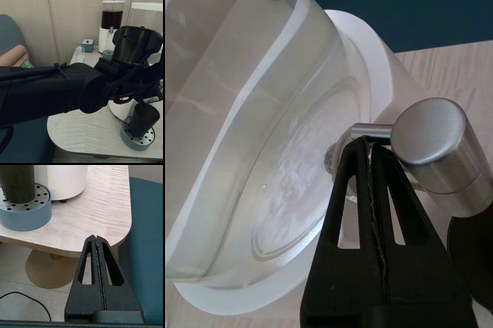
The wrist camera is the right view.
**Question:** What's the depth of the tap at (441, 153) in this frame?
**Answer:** 9.2 centimeters

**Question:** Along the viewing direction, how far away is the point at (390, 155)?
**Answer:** 11.4 centimeters

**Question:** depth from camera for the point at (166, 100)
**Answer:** 11.9 centimeters

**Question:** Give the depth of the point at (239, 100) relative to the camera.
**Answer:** 13.6 centimeters

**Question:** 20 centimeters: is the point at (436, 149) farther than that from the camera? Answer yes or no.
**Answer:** no

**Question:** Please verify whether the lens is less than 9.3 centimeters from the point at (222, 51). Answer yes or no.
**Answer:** no

